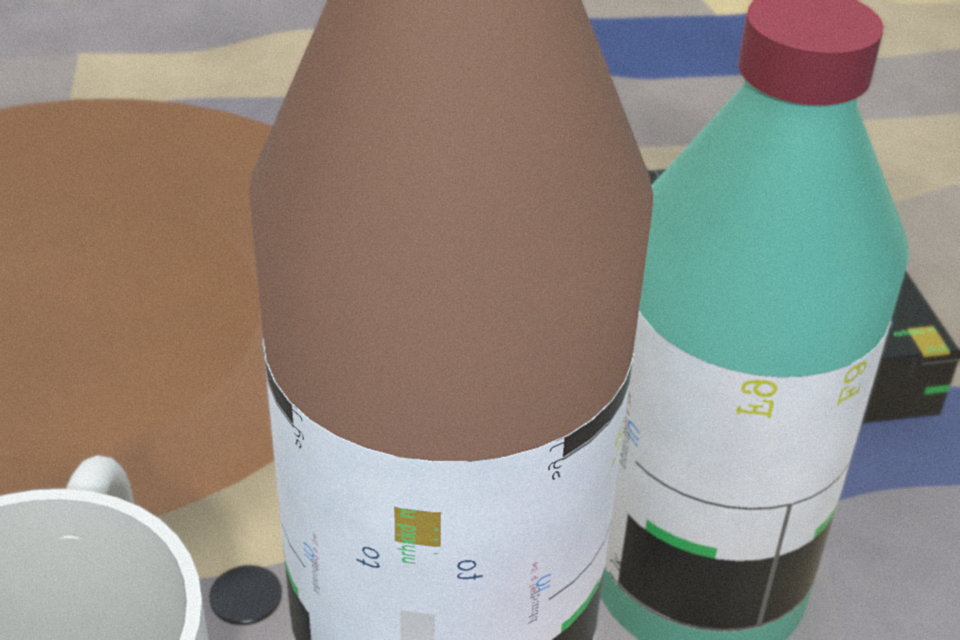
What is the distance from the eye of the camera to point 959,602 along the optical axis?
0.420 metres

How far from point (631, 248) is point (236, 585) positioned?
219 millimetres

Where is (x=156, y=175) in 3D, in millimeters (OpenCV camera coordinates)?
(-134, -60, 567)

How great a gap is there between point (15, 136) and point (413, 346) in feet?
1.288

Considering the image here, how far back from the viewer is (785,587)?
1.261ft

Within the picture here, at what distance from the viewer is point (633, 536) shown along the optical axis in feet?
1.260

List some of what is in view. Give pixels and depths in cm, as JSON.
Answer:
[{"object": "bottle", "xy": [756, 338], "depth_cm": 32.0}]

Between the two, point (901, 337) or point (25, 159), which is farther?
point (25, 159)

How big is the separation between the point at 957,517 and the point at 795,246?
17.9 cm

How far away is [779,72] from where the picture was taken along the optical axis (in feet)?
0.976

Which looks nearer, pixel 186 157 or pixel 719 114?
pixel 719 114

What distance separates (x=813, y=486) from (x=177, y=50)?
424 mm

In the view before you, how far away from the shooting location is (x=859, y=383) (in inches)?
13.39

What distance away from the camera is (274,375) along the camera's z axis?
0.875ft

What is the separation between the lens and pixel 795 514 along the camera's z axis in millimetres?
362

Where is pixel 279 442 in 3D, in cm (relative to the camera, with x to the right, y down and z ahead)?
(-4.1, 2.5, 28.0)

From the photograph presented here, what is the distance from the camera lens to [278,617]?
40.8 centimetres

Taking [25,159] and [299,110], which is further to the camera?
[25,159]
